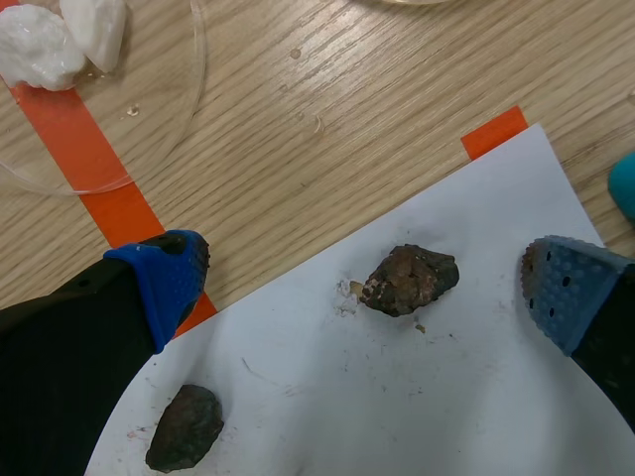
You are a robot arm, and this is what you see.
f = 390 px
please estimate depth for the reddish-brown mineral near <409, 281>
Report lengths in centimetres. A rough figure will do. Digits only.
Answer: 11
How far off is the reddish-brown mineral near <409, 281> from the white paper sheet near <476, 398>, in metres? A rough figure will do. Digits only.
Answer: 0.05
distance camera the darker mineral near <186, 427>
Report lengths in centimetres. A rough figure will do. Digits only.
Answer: 12
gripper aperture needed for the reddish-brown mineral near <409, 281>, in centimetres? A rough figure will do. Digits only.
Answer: 2
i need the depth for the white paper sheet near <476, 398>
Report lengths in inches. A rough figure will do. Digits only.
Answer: 5
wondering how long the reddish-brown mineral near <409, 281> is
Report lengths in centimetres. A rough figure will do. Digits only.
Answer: 3
